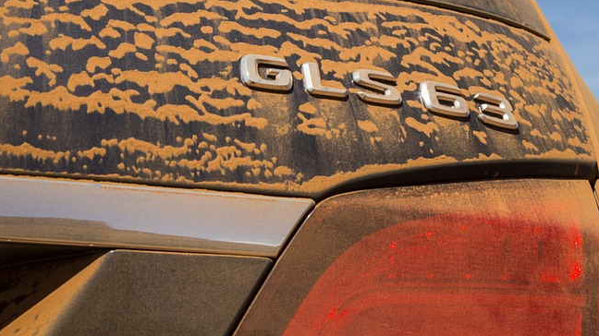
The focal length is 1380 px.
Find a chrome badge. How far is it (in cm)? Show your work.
Location: (377, 90)
Edges: (238, 67), (513, 113)
Apparent size = √((513 - 238)² + (113 - 67)²) = 279 px
Actual size ≈ 18.2 cm
Depth = focal length · actual size / apparent size = 1380 · 18.2 / 279 = 90.0 cm
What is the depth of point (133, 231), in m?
0.808
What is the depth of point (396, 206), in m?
0.865
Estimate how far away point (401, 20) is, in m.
0.960
